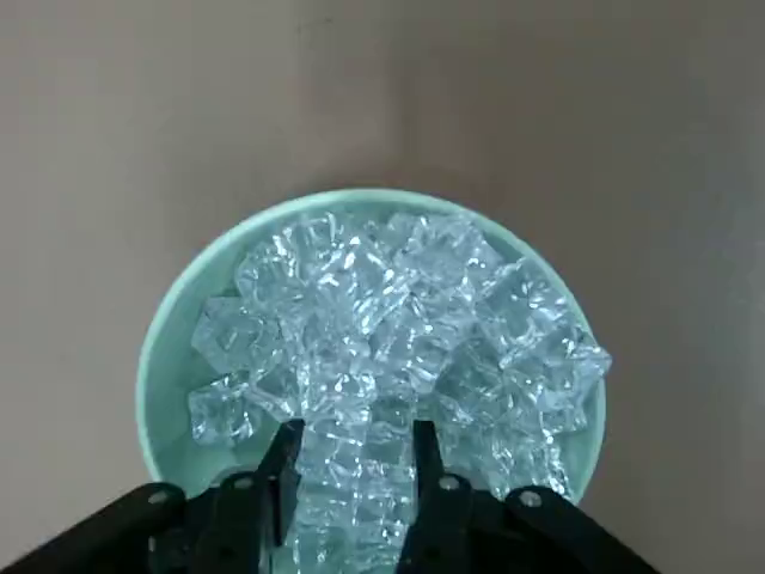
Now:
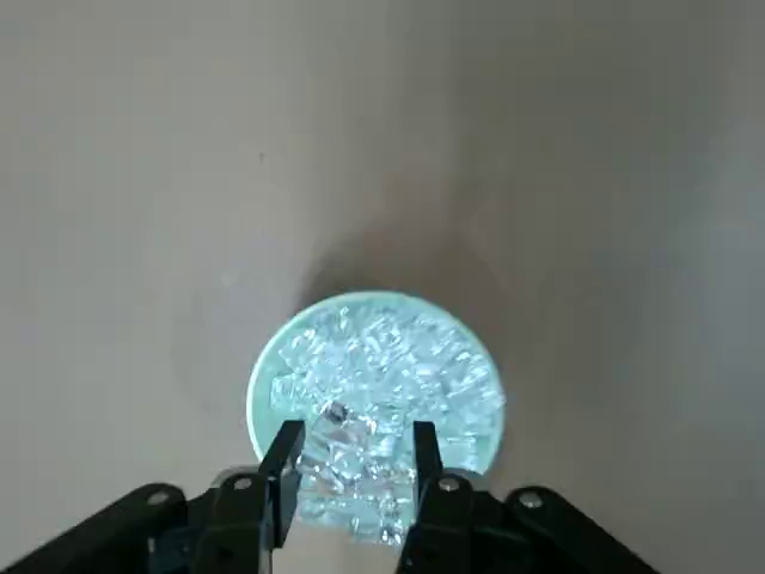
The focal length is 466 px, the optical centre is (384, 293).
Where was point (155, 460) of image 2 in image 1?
[26, 487]
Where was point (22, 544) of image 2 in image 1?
out of view
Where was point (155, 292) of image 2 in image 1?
out of view
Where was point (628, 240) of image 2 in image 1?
out of view
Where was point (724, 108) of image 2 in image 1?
out of view
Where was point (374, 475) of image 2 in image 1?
moved
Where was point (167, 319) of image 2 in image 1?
[25, 255]
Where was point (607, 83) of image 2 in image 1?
out of view
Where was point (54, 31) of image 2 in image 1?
out of view
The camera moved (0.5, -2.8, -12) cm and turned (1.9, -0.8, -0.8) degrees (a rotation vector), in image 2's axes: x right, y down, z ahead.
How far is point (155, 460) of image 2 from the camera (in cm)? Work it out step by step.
Same point in image 1: (26, 487)
Lens distortion: small
Without the rotation = (26, 487) rotated by (-1.9, 0.8, 0.8) degrees = (28, 498)
Disparity in x = 28 - 155 = -127 px
Pixels from centre = 28 - 384 = -356 px
Depth = (focal length * move right - pixels from centre * move ahead) / disparity = (466 * 0.5 - (-356) * (-12)) / (-127) = (233 - 4272) / (-127) = -4039 / (-127) = 31.8 cm
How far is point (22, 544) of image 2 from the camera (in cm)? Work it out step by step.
Same point in image 1: out of view, so can't triangulate
Depth by eye ≈ 33.1 cm
